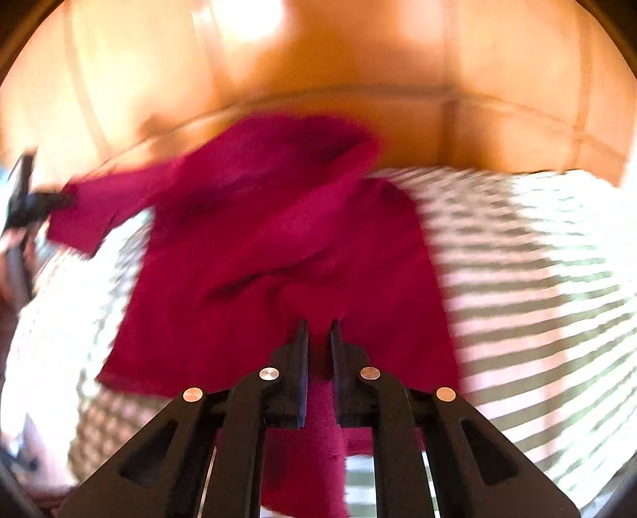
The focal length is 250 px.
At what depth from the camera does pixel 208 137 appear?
16.67 inches

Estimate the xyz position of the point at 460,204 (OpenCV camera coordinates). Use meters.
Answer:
(0.206, -0.091, 0.307)

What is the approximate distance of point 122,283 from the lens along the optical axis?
0.994ft

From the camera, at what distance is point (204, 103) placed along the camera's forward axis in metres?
0.37

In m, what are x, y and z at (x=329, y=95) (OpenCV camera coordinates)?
(0.022, -0.303, 0.359)

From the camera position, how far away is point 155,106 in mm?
352

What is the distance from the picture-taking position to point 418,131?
39.5 centimetres

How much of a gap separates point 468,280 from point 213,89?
1.672 feet

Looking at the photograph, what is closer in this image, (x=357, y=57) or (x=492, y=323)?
(x=492, y=323)

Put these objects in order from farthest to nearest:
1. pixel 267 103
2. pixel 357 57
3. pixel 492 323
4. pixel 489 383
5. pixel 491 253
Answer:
pixel 267 103
pixel 357 57
pixel 491 253
pixel 492 323
pixel 489 383

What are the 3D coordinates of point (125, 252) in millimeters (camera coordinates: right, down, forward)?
(-345, -28, 348)

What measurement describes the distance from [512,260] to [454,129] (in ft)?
0.98

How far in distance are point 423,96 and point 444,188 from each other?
0.19 m

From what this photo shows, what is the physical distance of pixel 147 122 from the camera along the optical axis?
0.38 m

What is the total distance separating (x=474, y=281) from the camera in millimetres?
225

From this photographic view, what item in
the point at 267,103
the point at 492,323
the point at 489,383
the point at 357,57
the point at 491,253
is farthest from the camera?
the point at 267,103

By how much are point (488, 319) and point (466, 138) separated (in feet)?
1.29

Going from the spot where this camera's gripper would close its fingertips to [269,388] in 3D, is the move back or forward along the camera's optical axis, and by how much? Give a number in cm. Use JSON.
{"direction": "back", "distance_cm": 6.1}

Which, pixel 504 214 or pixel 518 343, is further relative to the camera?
pixel 504 214

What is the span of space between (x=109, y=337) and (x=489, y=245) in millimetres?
516

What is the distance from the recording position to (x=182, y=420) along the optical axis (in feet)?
0.17

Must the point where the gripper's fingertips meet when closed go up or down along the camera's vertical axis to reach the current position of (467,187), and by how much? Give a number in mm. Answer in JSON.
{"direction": "up", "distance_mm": 166}

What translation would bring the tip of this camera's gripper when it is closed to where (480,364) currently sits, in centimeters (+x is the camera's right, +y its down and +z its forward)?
(13.8, 4.6, 3.6)

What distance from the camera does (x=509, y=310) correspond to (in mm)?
196

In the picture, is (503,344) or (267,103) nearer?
(503,344)

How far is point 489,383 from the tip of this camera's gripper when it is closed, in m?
0.16
